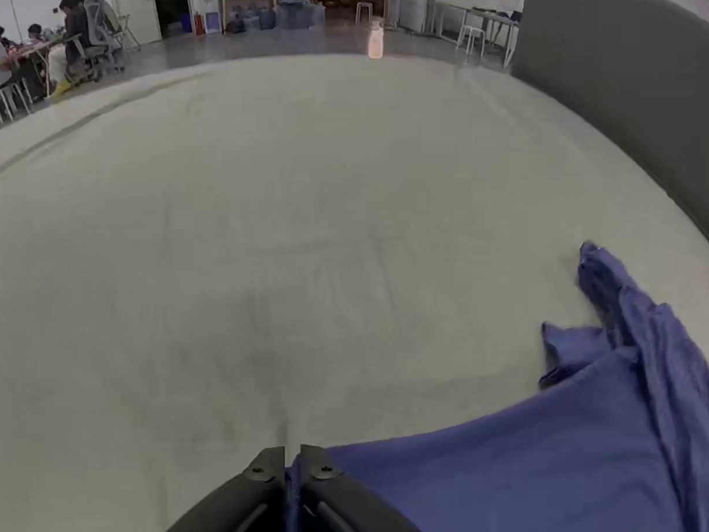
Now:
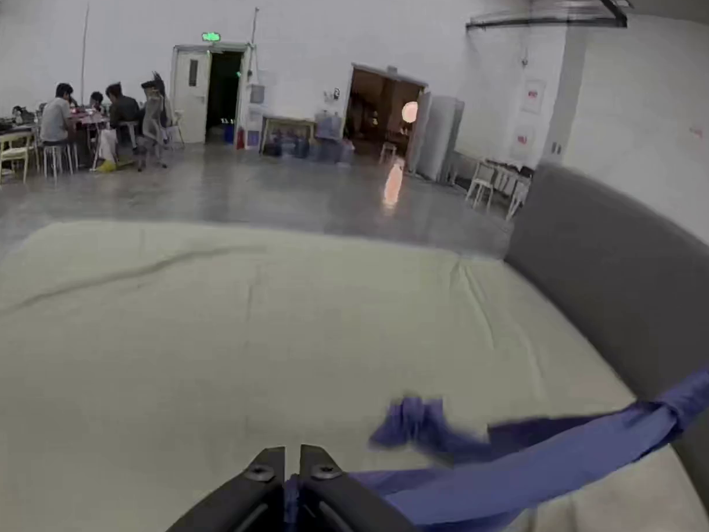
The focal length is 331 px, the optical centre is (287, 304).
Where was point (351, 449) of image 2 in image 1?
[346, 248]
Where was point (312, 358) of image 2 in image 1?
[275, 149]
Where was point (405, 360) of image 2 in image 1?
[412, 141]
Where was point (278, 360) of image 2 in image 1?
[224, 159]
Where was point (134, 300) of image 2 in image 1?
[53, 158]
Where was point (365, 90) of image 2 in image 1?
out of view
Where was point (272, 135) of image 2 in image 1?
[232, 12]
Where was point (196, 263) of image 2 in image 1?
[129, 105]
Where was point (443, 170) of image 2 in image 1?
[427, 22]
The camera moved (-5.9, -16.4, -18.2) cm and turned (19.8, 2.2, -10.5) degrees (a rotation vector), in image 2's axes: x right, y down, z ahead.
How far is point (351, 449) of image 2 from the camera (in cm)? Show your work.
Match in image 1: (346, 248)
Lens distortion: too large to triangulate
Depth by eye ≈ 47.7 cm
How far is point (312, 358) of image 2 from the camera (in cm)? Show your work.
Match in image 1: (275, 149)
Lens distortion: too large to triangulate
Depth by eye ≈ 64.5 cm
